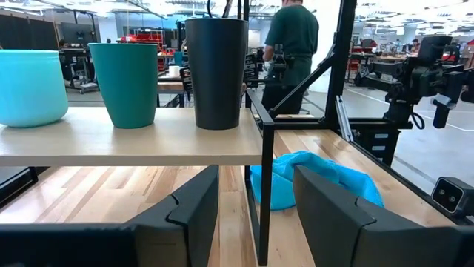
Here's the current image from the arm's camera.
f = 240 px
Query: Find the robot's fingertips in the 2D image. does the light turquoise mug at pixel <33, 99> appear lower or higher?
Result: higher
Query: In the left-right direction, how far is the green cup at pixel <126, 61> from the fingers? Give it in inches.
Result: 5.4 left
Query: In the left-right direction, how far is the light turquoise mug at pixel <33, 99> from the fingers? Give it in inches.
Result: 10.1 left
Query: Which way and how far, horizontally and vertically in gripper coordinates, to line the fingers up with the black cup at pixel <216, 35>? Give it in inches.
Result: 1.4 left and 2.7 up
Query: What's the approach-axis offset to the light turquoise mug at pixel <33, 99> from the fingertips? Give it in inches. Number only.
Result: 7.3
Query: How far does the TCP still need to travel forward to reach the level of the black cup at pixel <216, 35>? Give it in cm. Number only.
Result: 18.2
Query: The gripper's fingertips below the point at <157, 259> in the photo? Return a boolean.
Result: false
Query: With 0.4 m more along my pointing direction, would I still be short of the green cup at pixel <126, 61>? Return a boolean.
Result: false
